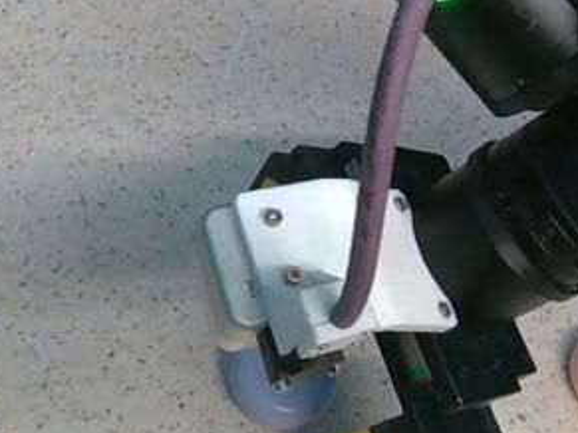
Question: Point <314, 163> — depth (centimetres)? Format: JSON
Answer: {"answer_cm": 30.4}

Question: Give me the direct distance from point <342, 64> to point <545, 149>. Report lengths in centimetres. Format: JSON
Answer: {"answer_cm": 26.5}

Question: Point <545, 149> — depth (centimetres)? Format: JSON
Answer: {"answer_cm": 24.0}

